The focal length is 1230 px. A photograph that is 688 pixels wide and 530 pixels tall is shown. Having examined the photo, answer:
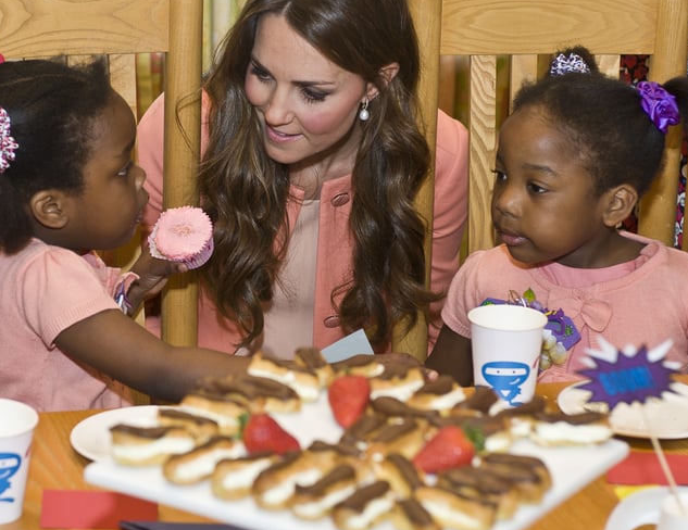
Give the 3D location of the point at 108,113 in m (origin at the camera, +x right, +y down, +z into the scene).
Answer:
(-0.32, -0.20, 1.64)

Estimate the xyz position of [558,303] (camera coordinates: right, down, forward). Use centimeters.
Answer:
(32, 6, 184)

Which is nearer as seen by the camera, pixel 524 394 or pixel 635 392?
pixel 635 392

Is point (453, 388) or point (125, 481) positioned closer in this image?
point (125, 481)

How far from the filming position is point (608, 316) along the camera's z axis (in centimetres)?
181

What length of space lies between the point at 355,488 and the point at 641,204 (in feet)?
4.45

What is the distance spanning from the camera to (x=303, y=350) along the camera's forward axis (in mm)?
1115

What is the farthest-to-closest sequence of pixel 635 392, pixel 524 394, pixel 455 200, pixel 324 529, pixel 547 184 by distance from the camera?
pixel 455 200 → pixel 547 184 → pixel 524 394 → pixel 635 392 → pixel 324 529

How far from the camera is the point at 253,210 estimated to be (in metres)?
2.06

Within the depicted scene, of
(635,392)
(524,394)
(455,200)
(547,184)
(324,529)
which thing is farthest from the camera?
(455,200)

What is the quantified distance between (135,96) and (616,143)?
0.76m

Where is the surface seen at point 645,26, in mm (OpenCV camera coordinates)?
(505, -400, 2053)

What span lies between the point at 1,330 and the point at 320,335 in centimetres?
70

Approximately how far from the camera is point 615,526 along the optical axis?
3.61ft

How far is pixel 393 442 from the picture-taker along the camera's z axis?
96 cm

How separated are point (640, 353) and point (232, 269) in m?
1.11

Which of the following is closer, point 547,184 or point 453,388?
point 453,388

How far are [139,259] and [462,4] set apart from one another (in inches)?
26.3

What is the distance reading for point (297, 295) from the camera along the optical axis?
2173 millimetres

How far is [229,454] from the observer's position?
940 mm

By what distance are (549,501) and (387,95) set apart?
120cm

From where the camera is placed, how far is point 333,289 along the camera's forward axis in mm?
2150

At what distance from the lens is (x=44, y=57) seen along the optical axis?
6.06 ft
